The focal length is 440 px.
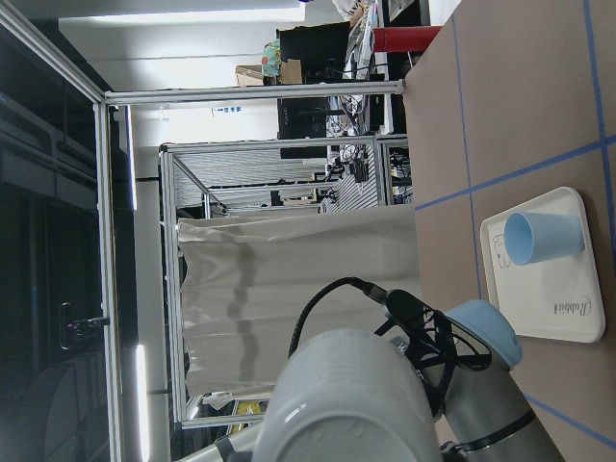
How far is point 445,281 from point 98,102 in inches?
42.94

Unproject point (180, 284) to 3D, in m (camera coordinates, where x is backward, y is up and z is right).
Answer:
(-1.894, -0.233, -0.548)

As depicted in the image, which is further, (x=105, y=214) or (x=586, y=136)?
(x=105, y=214)

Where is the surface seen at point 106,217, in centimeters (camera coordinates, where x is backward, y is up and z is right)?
(-127.1, 3.6, -57.9)

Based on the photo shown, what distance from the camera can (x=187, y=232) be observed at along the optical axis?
1874 mm

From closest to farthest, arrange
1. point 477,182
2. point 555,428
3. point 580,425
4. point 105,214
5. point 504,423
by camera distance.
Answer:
point 504,423
point 580,425
point 555,428
point 477,182
point 105,214

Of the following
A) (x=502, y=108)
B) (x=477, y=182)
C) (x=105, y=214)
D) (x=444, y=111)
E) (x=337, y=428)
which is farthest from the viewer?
(x=105, y=214)

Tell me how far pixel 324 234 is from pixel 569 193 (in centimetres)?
128.3

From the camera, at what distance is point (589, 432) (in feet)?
2.076

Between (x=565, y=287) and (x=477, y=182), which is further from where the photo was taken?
(x=477, y=182)

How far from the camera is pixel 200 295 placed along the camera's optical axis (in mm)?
1865

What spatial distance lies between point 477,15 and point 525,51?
0.664 ft

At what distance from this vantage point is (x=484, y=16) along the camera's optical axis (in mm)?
855

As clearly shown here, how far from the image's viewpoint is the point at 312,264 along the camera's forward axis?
1.878 meters

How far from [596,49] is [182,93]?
107.3 centimetres

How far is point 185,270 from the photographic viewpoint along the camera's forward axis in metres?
1.898

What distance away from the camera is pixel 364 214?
187.5 centimetres

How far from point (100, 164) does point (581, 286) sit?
47.85 inches

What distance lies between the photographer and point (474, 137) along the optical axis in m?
0.937

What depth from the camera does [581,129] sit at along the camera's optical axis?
60.8 centimetres

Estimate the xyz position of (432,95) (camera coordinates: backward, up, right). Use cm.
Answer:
(-115.2, 34.7, 31.9)

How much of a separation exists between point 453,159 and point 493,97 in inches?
8.68

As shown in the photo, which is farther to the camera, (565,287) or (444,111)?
(444,111)
